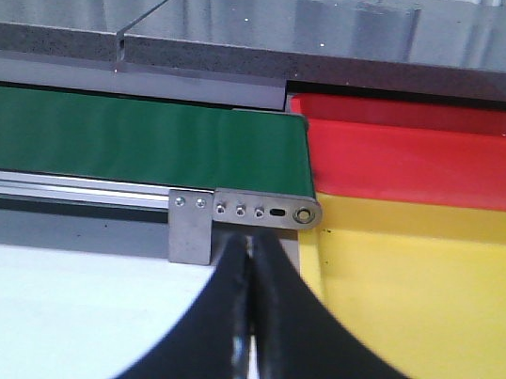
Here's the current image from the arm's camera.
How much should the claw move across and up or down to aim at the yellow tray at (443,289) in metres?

right 0.146 metres, down 0.162 metres

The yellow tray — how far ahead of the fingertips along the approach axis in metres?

0.202 metres

